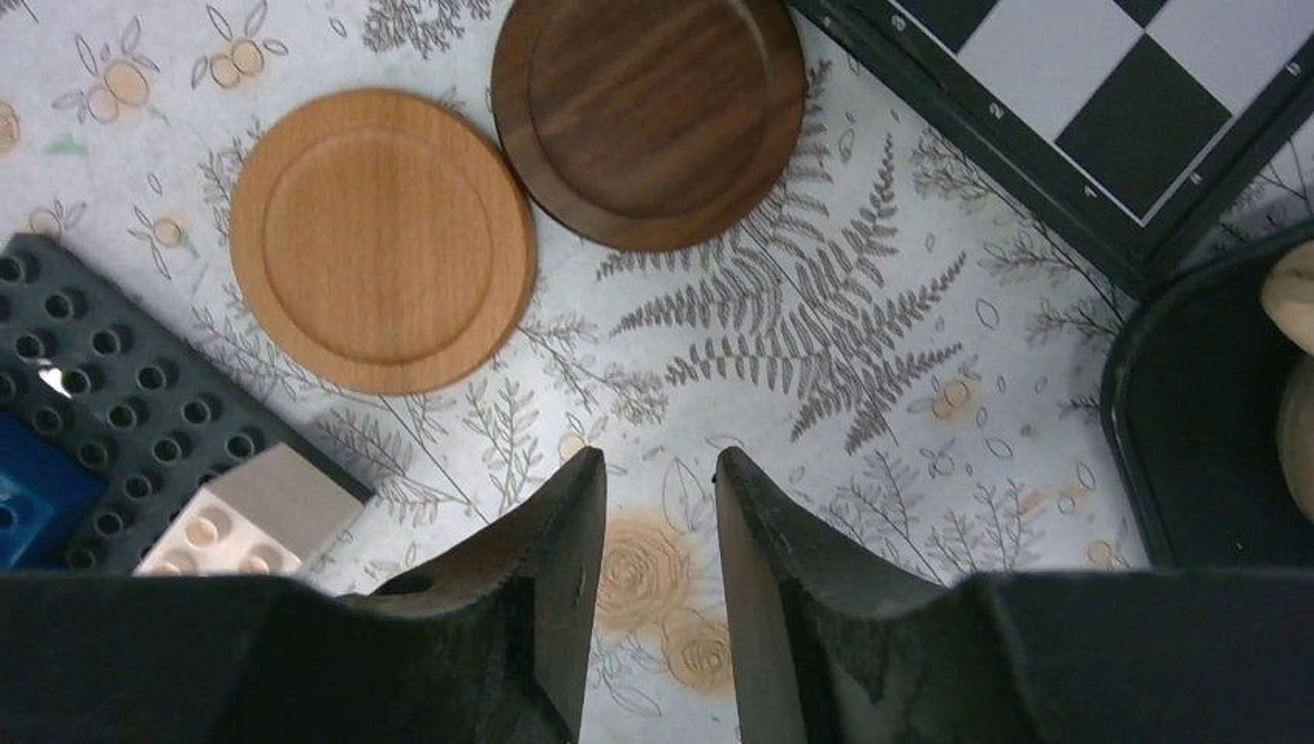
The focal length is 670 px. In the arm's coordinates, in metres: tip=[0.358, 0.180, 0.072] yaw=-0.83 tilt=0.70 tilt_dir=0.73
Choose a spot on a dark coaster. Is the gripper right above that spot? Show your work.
Dark coaster: pixel (648, 117)
Going straight down, the gripper lands at: (660, 399)
Error right in the image ≈ -0.003 m
Error up in the image ≈ 0.084 m
Image right, in the arm's axes = (cos(yaw), sin(yaw)) = (cos(-0.83), sin(-0.83)) = (0.675, -0.738)
Image up, in the arm's axes = (-sin(yaw), cos(yaw)) = (0.738, 0.675)
Move = error right · image right + error up · image up = -0.003 · (0.675, -0.738) + 0.084 · (0.738, 0.675) = (0.060, 0.059) m
New position = tip + move = (0.358, 0.180) + (0.060, 0.059) = (0.418, 0.239) m
Length of the move = √(0.060² + 0.059²) = 0.084 m
Lined up (within 0.02 m)? 0.084 ≥ 0.02, so no
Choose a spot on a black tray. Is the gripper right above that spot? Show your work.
Black tray: pixel (1178, 450)
Going straight down, the gripper lands at: (660, 399)
Error right in the image ≈ 0.171 m
Error up in the image ≈ -0.018 m
Image right, in the arm's axes = (cos(yaw), sin(yaw)) = (cos(-0.83), sin(-0.83)) = (0.675, -0.738)
Image up, in the arm's axes = (-sin(yaw), cos(yaw)) = (0.738, 0.675)
Move = error right · image right + error up · image up = 0.171 · (0.675, -0.738) + (-0.018) · (0.738, 0.675) = (0.102, -0.138) m
New position = tip + move = (0.358, 0.180) + (0.102, -0.138) = (0.460, 0.042) m
Length of the move = √(0.102² + (-0.138)²) = 0.172 m
Lined up (within 0.02 m)? 0.172 ≥ 0.02, so no
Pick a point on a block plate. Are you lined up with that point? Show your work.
Block plate: pixel (109, 388)
Going straight down, the gripper lands at: (660, 399)
Error right in the image ≈ -0.169 m
Error up in the image ≈ 0.007 m
Image right, in the arm's axes = (cos(yaw), sin(yaw)) = (cos(-0.83), sin(-0.83)) = (0.675, -0.738)
Image up, in the arm's axes = (-sin(yaw), cos(yaw)) = (0.738, 0.675)
Move = error right · image right + error up · image up = -0.169 · (0.675, -0.738) + 0.007 · (0.738, 0.675) = (-0.109, 0.129) m
New position = tip + move = (0.358, 0.180) + (-0.109, 0.129) = (0.249, 0.309) m
Length of the move = √((-0.109)² + 0.129²) = 0.169 m
Lined up (within 0.02 m)? 0.169 ≥ 0.02, so no
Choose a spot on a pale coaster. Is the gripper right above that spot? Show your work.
Pale coaster: pixel (381, 239)
Going straight down, the gripper lands at: (660, 399)
Error right in the image ≈ -0.082 m
Error up in the image ≈ 0.051 m
Image right, in the arm's axes = (cos(yaw), sin(yaw)) = (cos(-0.83), sin(-0.83)) = (0.675, -0.738)
Image up, in the arm's axes = (-sin(yaw), cos(yaw)) = (0.738, 0.675)
Move = error right · image right + error up · image up = -0.082 · (0.675, -0.738) + 0.051 · (0.738, 0.675) = (-0.018, 0.095) m
New position = tip + move = (0.358, 0.180) + (-0.018, 0.095) = (0.340, 0.275) m
Length of the move = √((-0.018)² + 0.095²) = 0.097 m
Lined up (within 0.02 m)? 0.097 ≥ 0.02, so no
